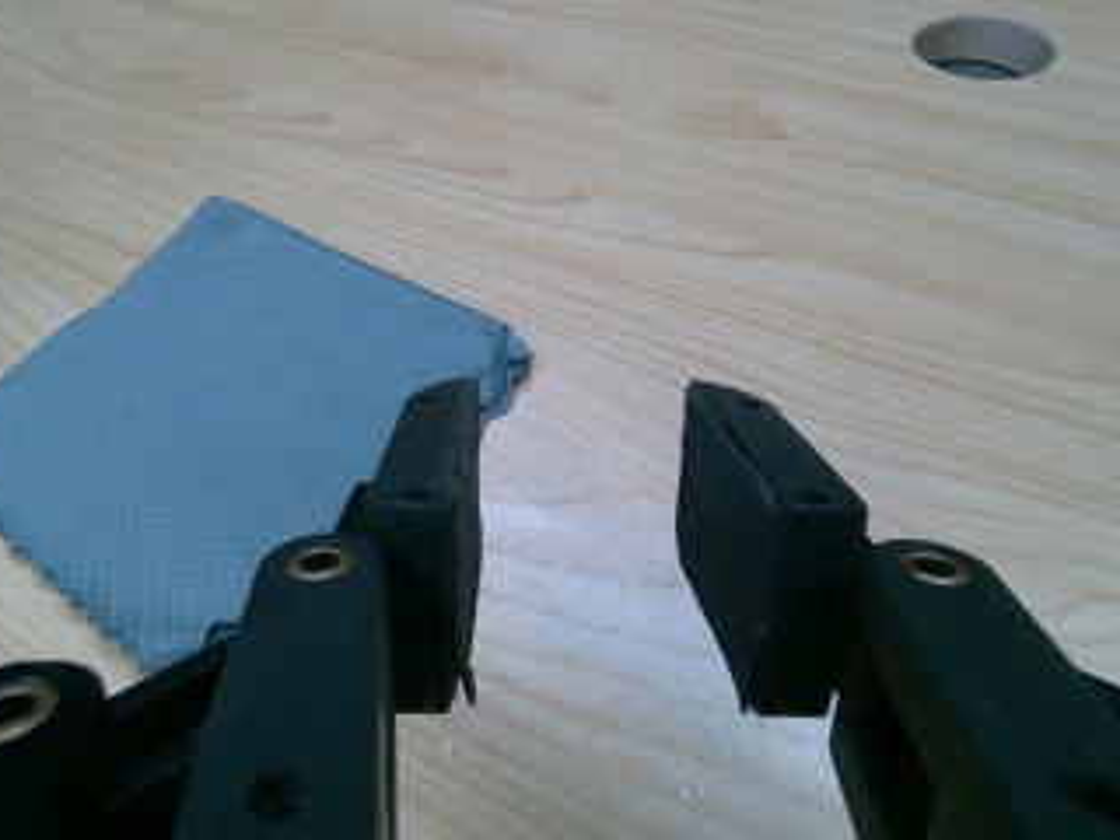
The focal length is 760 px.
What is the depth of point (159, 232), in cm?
27.1
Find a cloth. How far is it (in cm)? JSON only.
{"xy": [215, 435], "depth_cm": 20.5}
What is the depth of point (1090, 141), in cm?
25.0
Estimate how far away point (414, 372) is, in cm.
21.1
